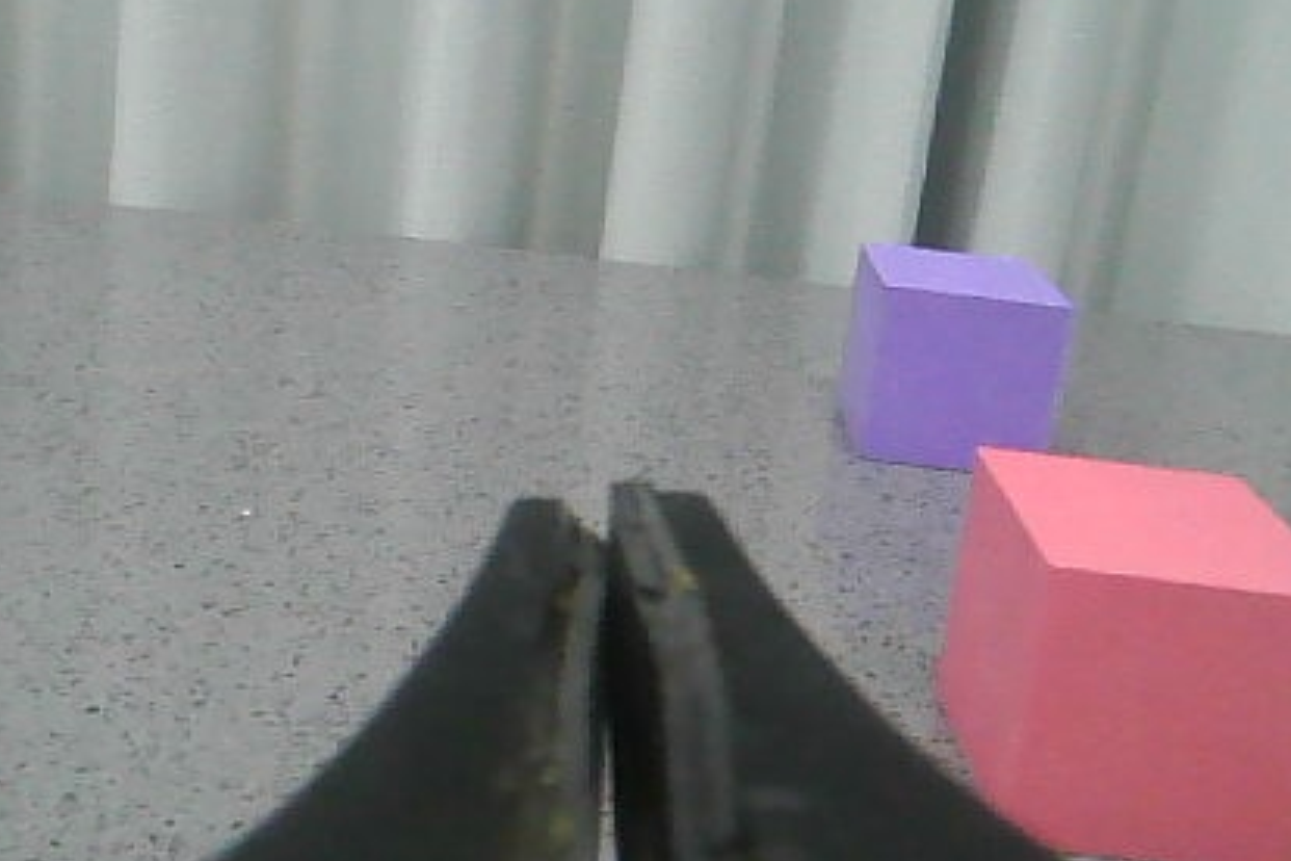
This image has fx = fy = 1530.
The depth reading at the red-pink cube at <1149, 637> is 29.4 centimeters.
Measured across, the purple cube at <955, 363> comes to 6.8 centimeters.
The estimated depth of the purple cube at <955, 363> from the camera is 49.4 centimeters.
